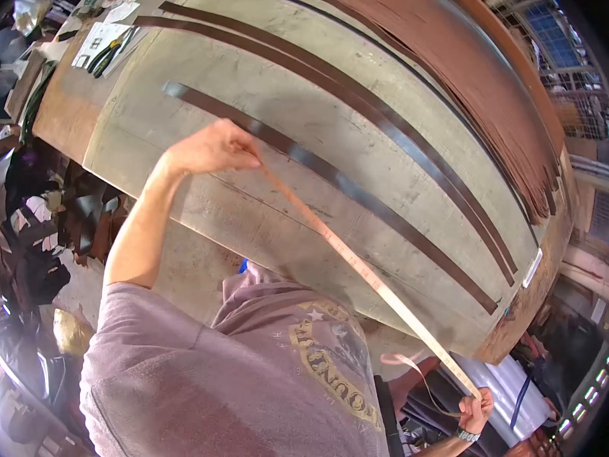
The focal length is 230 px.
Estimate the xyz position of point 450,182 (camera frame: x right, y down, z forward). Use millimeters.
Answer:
(365, -117, 494)

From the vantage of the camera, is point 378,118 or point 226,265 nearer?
point 378,118

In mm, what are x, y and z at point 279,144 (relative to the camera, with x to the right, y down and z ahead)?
(-46, -160, 423)

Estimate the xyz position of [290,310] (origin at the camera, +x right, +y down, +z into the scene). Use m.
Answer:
(-0.021, 0.132, 0.361)

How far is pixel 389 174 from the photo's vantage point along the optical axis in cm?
47.2

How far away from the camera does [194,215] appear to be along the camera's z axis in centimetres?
43.5

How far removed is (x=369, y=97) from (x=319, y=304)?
420 mm

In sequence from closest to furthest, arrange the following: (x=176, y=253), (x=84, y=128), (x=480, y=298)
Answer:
(x=84, y=128) → (x=480, y=298) → (x=176, y=253)

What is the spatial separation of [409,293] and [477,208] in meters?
0.31

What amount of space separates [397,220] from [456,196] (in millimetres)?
196

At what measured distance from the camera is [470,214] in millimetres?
527

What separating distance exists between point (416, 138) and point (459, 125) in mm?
159

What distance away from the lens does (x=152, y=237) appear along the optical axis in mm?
281

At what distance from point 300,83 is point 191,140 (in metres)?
0.25

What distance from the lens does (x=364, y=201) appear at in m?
0.48

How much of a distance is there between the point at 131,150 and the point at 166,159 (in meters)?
0.23

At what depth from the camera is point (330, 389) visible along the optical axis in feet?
0.65

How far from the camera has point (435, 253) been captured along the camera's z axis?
54.3 centimetres

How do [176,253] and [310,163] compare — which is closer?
[310,163]

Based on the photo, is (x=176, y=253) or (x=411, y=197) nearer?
(x=411, y=197)

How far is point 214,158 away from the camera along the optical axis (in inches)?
11.38

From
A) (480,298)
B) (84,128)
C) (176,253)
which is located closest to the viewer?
(84,128)

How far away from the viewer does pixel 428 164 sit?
47.7 cm
